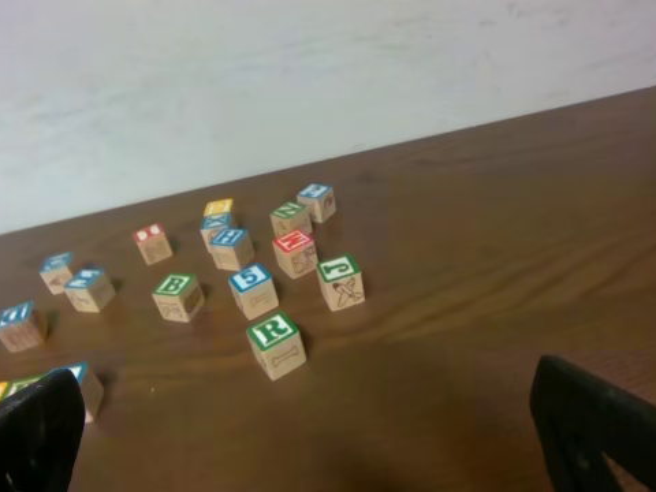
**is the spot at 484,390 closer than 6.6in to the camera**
no

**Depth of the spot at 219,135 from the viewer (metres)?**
0.582m

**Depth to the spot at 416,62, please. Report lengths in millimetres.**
573mm

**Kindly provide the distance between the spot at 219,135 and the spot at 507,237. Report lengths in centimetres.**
37.7cm

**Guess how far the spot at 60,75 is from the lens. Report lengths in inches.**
20.2in

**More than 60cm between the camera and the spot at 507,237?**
no

